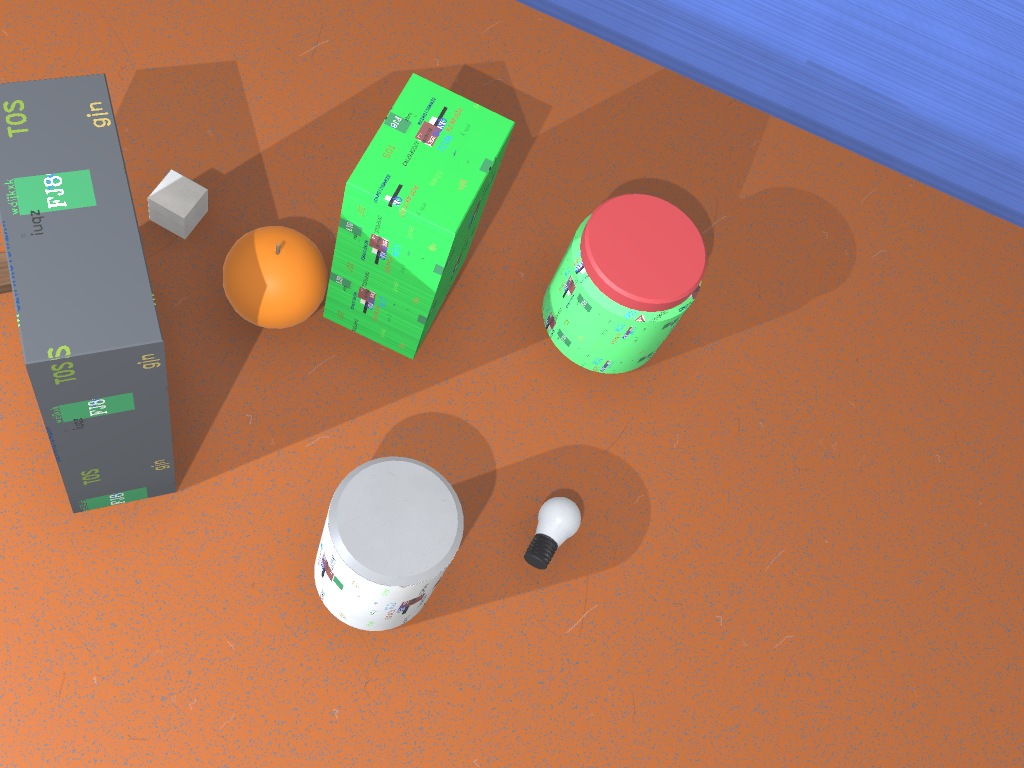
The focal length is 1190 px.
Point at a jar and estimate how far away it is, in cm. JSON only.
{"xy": [624, 283], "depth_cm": 74.7}
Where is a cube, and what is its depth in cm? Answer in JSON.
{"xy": [178, 204], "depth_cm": 78.6}
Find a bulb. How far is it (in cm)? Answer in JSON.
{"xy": [552, 530], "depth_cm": 75.3}
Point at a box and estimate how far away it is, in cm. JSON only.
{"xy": [84, 291], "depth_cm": 55.0}
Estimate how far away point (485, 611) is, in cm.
74.5
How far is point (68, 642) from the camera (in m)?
0.683
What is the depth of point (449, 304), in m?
0.832
